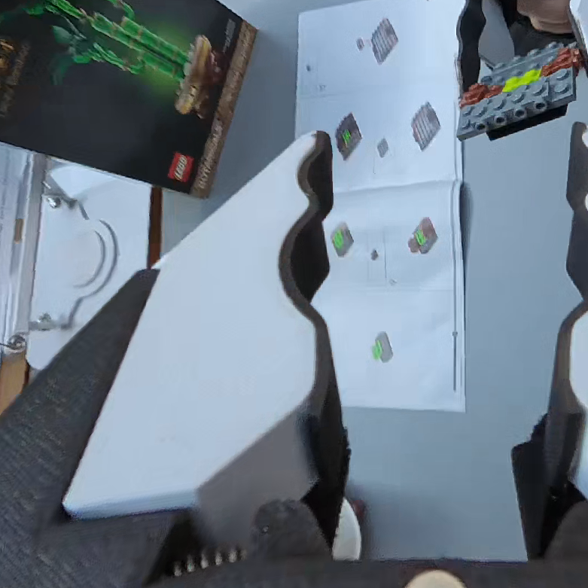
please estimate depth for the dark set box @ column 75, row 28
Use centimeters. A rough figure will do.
50
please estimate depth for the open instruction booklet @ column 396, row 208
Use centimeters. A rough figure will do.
53
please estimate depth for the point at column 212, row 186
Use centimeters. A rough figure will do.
67
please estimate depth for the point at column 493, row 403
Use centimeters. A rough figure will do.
48
